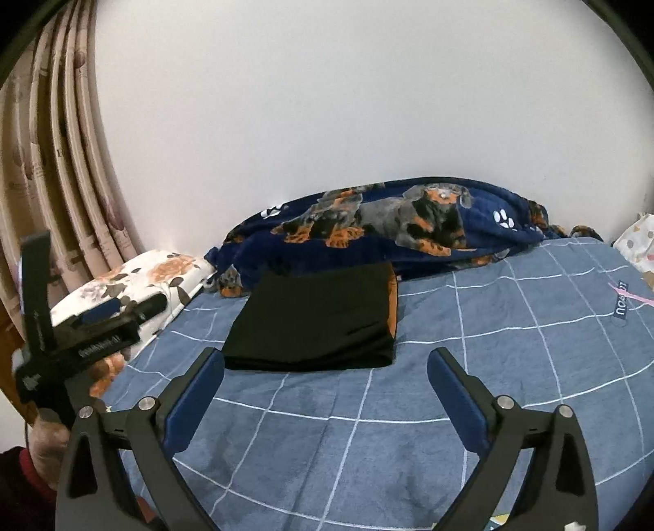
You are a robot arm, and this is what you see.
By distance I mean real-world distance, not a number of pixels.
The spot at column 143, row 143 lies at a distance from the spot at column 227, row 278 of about 0.665 m.
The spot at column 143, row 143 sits 0.659 m from the camera.
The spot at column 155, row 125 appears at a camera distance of 0.614 m.
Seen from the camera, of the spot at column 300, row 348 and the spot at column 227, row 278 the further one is the spot at column 227, row 278.
